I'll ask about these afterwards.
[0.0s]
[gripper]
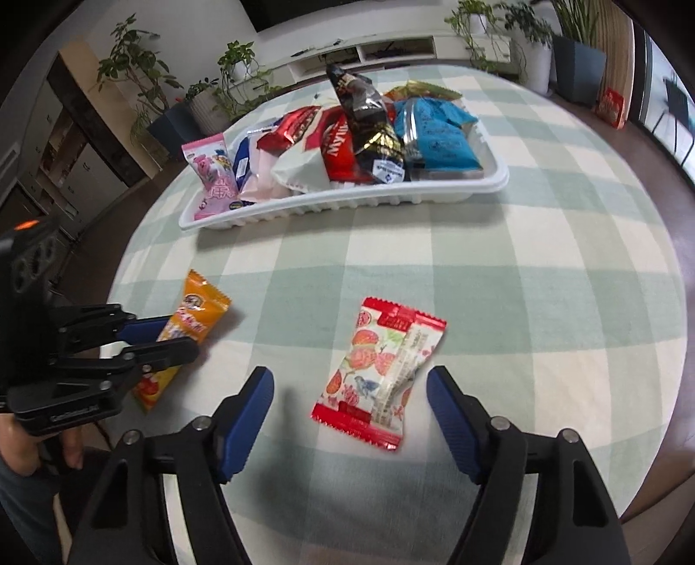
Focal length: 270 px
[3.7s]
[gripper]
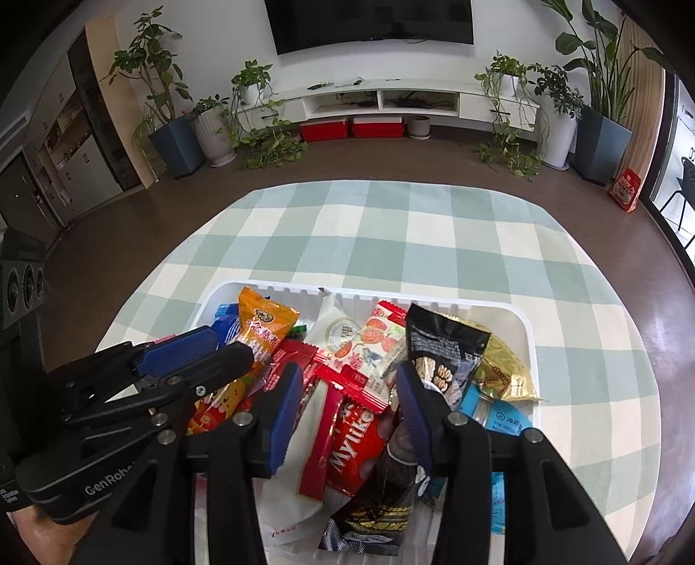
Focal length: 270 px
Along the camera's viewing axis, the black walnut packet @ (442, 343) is 12.3 cm out.
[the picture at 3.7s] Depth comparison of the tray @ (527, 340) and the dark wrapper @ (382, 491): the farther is the tray.
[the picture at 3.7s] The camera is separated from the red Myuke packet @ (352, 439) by 13.8 cm.
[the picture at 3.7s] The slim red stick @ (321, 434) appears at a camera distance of 13.3 cm.
